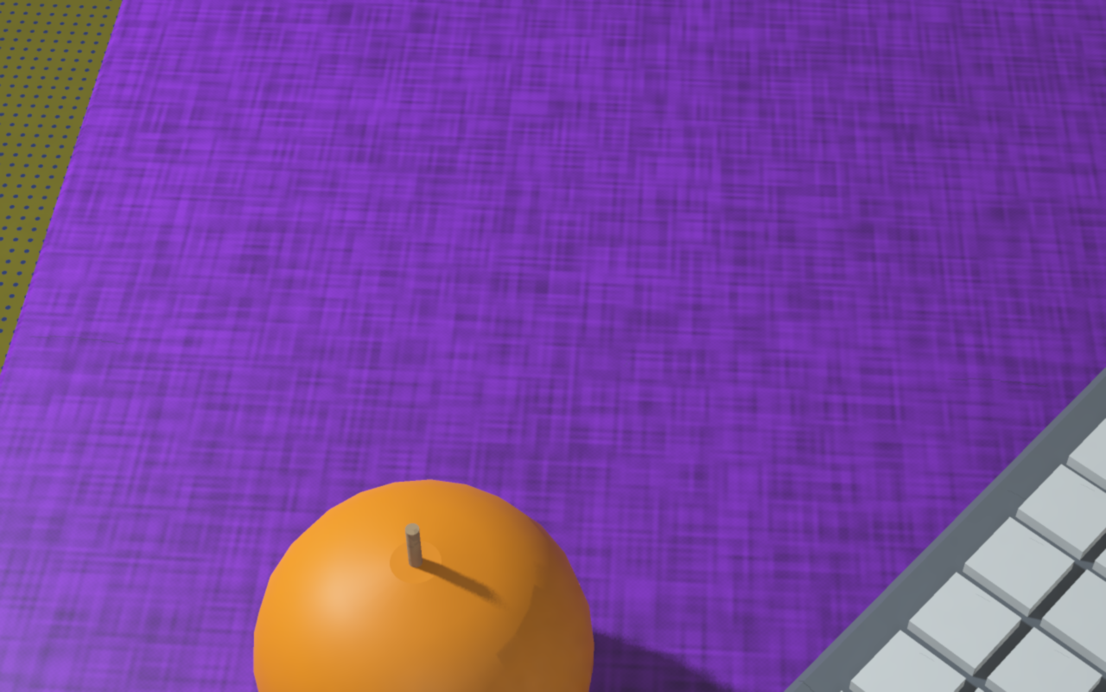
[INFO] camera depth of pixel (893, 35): 52.2 cm
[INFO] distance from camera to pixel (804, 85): 50.9 cm
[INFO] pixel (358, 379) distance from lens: 44.3 cm
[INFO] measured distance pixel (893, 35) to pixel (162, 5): 20.4 cm
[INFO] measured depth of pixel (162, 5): 53.1 cm
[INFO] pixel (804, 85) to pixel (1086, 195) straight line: 8.0 cm
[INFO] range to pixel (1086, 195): 48.1 cm
